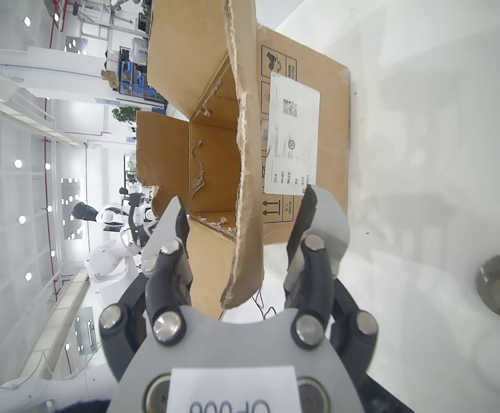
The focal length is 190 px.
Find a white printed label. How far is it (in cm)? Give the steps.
Position in the image: (294, 103)
Edges: (289, 194), (296, 81)
Size in the image = √((296 - 289)² + (194 - 81)²) = 113 px
Real size ≈ 12.8 cm
Depth = focal length × real size / size in the image = 190 × 12.8 / 113 = 21.5 cm
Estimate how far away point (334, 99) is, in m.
0.234
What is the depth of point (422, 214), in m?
0.182
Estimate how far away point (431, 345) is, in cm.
16.9
